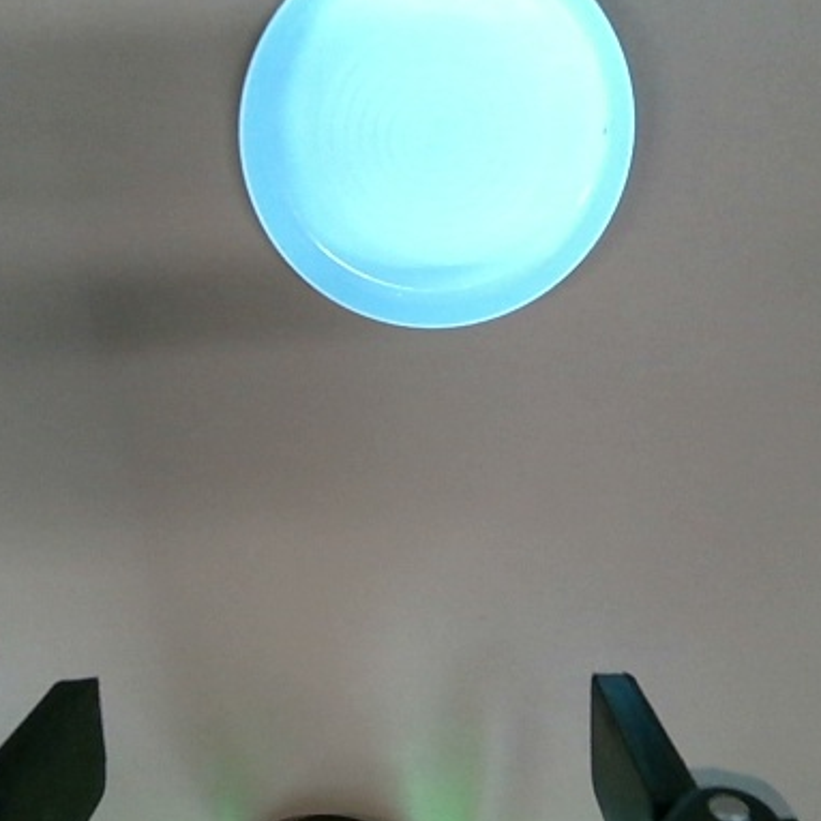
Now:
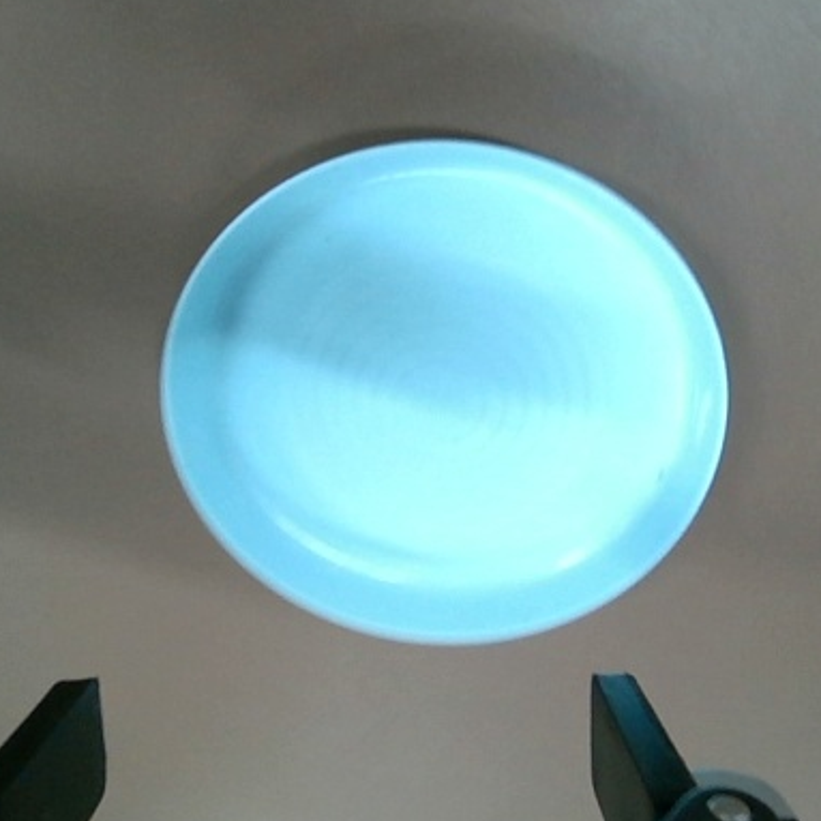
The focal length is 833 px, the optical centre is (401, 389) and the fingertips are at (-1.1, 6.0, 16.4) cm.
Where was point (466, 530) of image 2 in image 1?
[493, 226]
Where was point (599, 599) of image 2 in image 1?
[601, 231]
